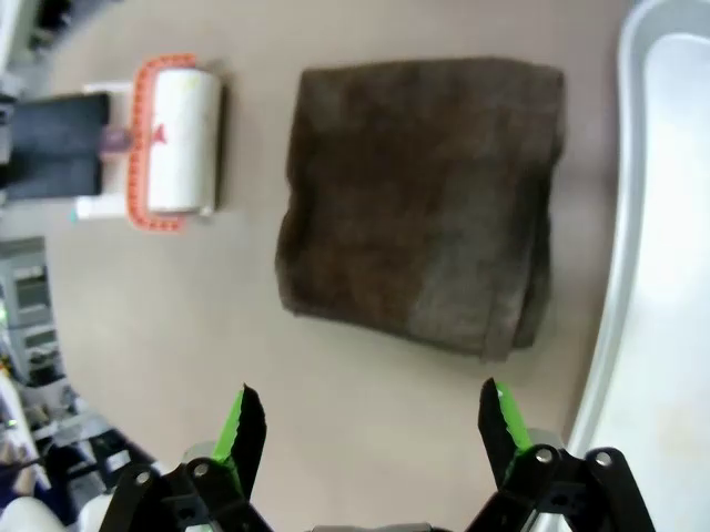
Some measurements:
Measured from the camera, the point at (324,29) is 24 centimetres away.
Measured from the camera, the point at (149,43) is 34 centimetres away.
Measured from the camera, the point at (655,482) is 18 centimetres away.
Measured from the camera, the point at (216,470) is 10 centimetres away.
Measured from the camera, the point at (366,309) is 25 centimetres away.
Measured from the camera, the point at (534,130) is 18 centimetres away.
